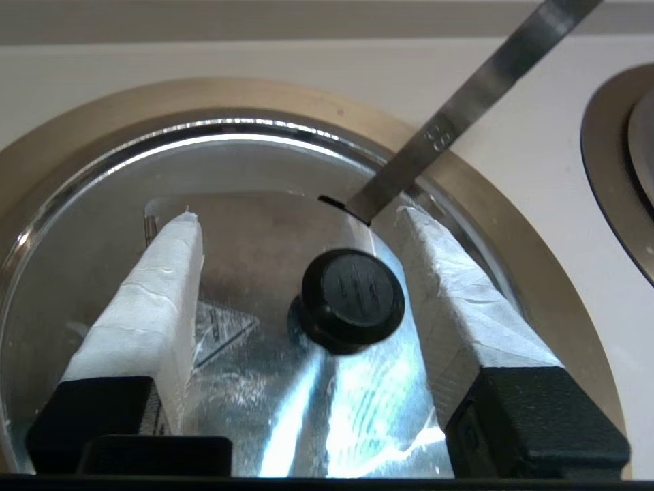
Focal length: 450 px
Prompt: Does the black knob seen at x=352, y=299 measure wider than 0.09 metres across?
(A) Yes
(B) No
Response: B

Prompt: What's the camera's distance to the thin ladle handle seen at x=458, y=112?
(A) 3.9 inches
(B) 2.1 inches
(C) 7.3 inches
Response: C

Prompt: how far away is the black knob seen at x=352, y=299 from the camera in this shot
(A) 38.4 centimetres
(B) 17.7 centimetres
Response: B

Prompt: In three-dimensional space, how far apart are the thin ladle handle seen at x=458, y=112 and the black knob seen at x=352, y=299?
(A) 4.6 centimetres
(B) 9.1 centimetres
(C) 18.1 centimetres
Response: B

